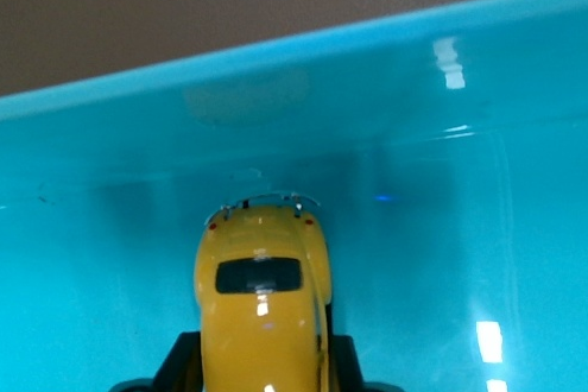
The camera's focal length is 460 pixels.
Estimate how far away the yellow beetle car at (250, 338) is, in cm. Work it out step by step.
True size ≈ 4.0 cm
Edges: (201, 340), (328, 336)
Apparent size = sqrt((328 - 201)^2 + (340 - 336)^2) = 127 px
Depth = focal length * true size / apparent size = 460 * 4.0 / 127 = 14.5 cm
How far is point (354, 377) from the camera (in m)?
0.128
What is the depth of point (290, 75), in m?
0.082
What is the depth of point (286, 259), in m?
0.144
